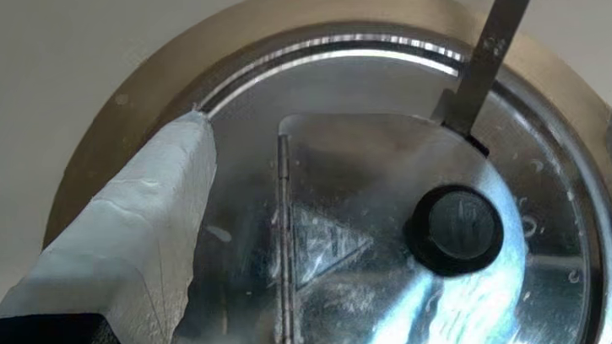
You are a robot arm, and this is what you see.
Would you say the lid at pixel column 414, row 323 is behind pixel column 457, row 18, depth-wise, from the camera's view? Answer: no
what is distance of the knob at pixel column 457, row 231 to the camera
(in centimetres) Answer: It's 24.6 cm away.
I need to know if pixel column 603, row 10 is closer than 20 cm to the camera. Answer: no
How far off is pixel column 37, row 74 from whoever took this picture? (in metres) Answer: Close to 0.295 m.
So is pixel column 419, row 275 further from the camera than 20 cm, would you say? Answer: yes
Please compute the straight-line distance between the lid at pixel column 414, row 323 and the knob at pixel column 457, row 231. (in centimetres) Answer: ~4.6 cm
